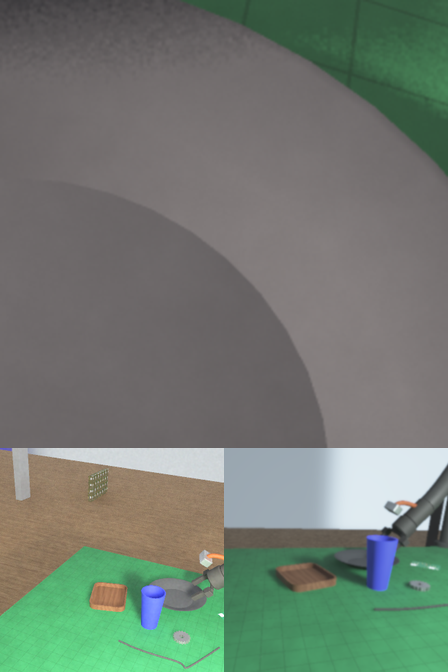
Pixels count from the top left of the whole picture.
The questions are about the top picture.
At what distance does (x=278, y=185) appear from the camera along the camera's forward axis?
0.638 ft

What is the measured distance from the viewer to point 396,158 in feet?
0.64

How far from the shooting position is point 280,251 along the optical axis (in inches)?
7.49

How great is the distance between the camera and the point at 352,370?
0.589ft

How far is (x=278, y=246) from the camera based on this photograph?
19.1 centimetres
